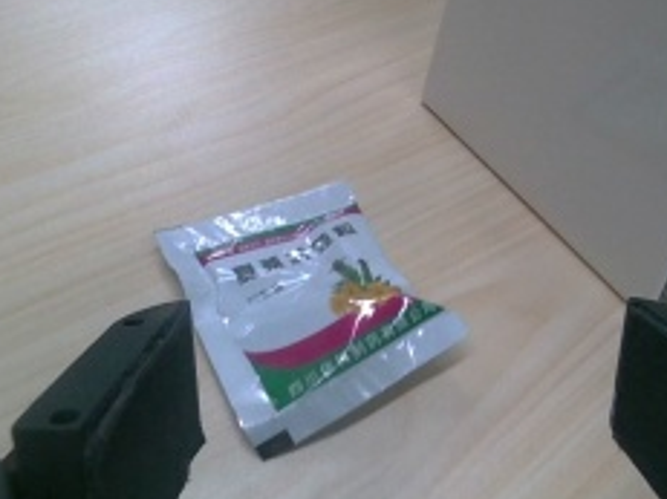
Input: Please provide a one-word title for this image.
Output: Sachet
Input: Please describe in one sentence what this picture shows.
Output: A shiny, mostly white sachet with green and magenta bands and printed characters lies on a light wood-grain surface between two black gripper fingers, with a plain grey panel at the upper right.
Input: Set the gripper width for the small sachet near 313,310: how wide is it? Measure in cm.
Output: 6.5
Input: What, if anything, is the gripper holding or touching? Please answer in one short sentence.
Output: The gripper does not appear to be holding anything.
